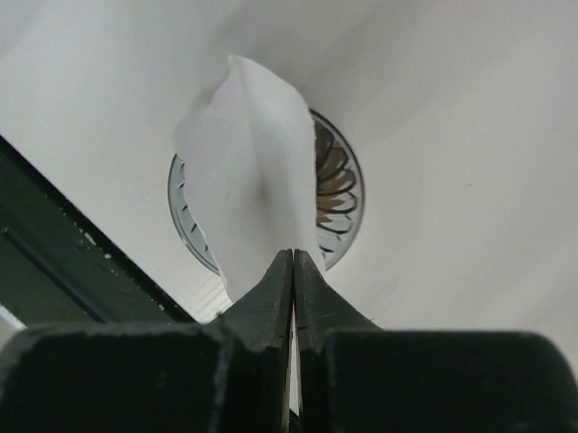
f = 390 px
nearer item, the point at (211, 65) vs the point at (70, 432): The point at (70, 432).
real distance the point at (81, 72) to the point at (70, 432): 40.1 cm.
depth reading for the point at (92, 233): 39.6 cm.
